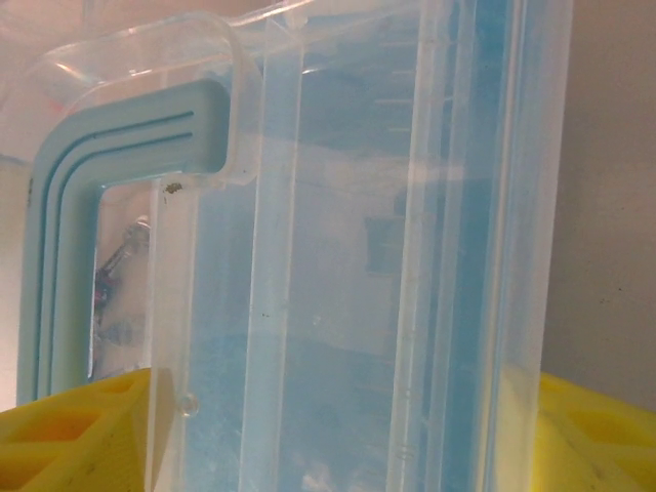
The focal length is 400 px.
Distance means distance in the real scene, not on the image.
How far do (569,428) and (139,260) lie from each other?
352 millimetres

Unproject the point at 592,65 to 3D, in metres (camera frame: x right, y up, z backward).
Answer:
(0.112, 0.076, -0.168)

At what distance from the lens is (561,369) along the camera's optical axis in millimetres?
171

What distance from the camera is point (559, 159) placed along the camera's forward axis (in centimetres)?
17.3

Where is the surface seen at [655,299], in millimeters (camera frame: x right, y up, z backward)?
(127, -21, -153)

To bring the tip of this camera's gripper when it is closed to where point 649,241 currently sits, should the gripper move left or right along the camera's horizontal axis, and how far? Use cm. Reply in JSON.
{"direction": "right", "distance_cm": 12.4}

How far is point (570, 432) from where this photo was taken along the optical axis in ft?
0.216

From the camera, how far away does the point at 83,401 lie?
2.95 inches

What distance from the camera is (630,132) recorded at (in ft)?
0.523

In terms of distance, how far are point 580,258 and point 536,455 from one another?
4.66 inches

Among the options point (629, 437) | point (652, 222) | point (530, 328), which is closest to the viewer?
point (629, 437)

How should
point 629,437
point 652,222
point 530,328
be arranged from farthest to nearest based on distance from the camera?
point 530,328 > point 652,222 > point 629,437

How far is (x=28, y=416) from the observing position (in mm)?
70

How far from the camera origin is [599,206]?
165 millimetres

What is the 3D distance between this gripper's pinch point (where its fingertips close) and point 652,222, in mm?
145

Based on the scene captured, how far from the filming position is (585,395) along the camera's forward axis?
3.08 inches

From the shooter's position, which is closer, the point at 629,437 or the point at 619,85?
the point at 629,437

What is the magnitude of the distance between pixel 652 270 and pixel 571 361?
0.048 metres

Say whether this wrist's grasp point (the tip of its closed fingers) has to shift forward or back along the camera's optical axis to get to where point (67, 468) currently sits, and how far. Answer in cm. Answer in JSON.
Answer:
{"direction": "back", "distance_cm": 3.6}

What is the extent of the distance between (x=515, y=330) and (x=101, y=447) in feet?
0.540

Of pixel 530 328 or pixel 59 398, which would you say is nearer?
pixel 59 398

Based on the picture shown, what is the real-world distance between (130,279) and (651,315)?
1.201 ft

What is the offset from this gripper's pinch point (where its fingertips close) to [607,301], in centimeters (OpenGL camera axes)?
(11.3, 1.1, -6.8)

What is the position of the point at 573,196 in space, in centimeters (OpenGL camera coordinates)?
(10.5, 2.1, -17.0)

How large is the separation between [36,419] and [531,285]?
0.584ft

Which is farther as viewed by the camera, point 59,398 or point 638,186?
point 638,186

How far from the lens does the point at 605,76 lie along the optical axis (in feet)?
0.541
